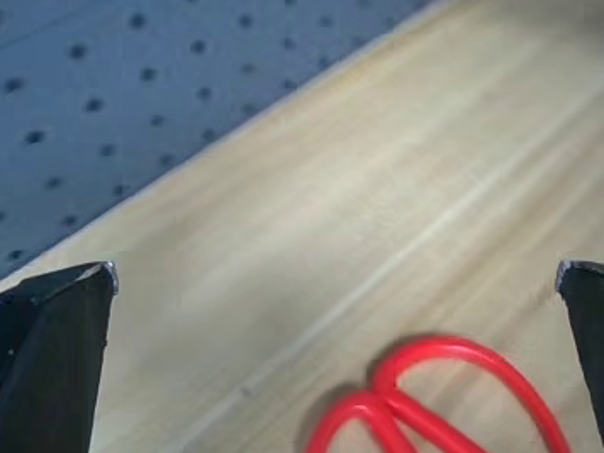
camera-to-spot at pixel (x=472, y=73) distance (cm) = 33.5
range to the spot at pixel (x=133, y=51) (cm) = 23.2
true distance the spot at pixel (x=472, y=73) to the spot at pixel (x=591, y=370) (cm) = 25.9
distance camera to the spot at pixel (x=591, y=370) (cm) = 9.9
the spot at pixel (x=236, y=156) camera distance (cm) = 29.7
